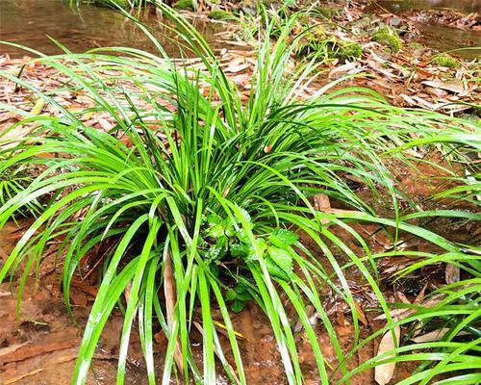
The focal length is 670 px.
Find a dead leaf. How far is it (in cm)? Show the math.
Pixel: (171, 305)
Endpoints: (166, 254), (181, 372)
Size in the image = sqrt((181 - 166)**2 + (372 - 254)**2) = 119 px
Actual size ~ 13.0 cm
Depth = focal length * actual size / size in the image = 670 * 13.0 / 119 = 73.2 cm
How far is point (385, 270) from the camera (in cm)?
79.4
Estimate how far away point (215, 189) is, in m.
0.77
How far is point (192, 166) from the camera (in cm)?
77.8
